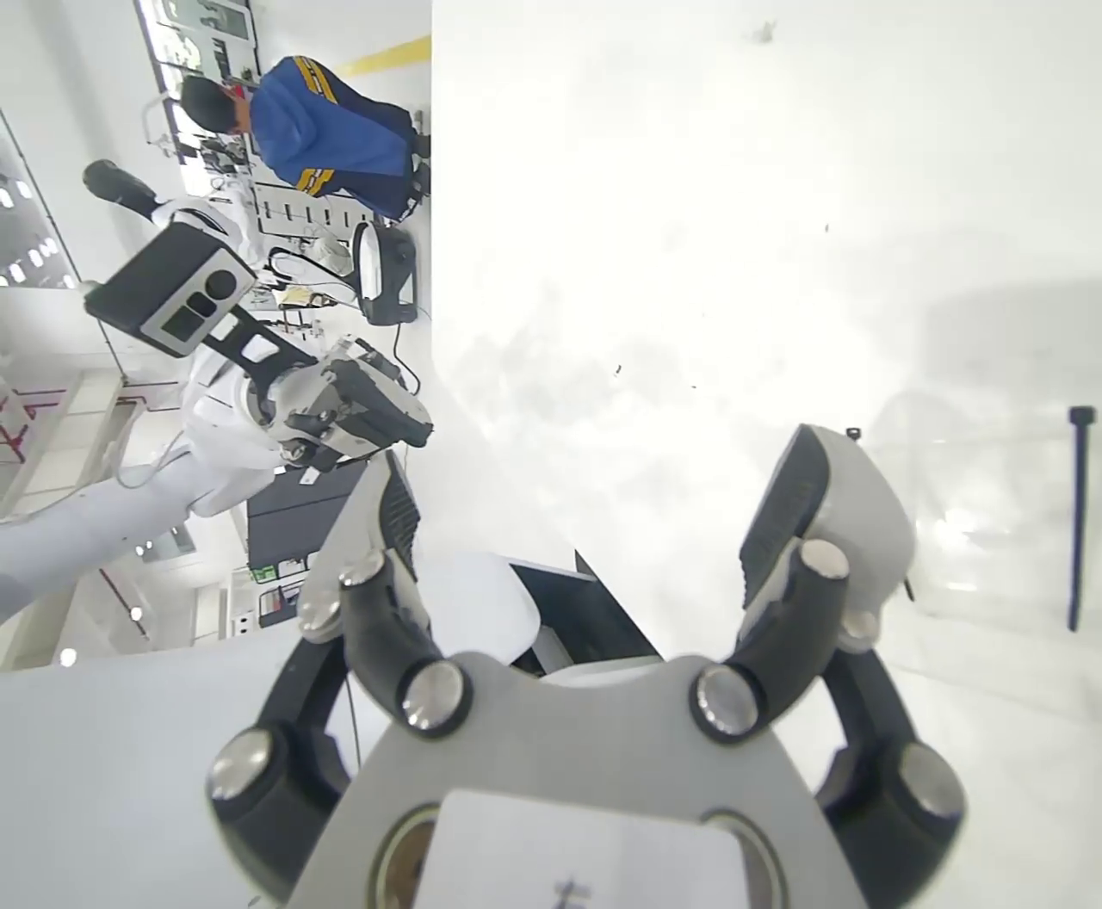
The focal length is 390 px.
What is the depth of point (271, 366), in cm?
29.1
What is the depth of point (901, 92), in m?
0.157
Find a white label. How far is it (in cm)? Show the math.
Location: (499, 850)
Edges: (430, 849), (740, 849)
Size in pixels = 740 − 430 = 310 px
Physical size ≈ 3.7 cm
Distance from the camera = focal length × physical size / size in pixels = 390 × 3.7 / 310 = 4.7 cm
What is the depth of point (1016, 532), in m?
0.151
